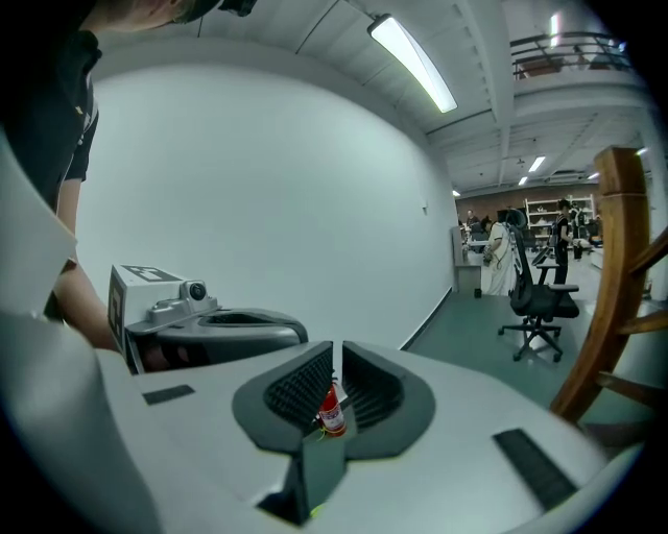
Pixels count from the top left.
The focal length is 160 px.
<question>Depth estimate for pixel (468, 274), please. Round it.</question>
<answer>193 cm.</answer>
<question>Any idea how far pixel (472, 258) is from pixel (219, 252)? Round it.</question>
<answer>317 cm.</answer>
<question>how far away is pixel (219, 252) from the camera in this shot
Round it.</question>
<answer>47 cm.</answer>
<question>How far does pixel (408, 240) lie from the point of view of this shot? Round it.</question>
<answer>120 cm.</answer>
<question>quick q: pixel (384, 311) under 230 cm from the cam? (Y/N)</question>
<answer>Y.</answer>
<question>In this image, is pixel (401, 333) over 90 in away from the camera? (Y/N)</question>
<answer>N.</answer>
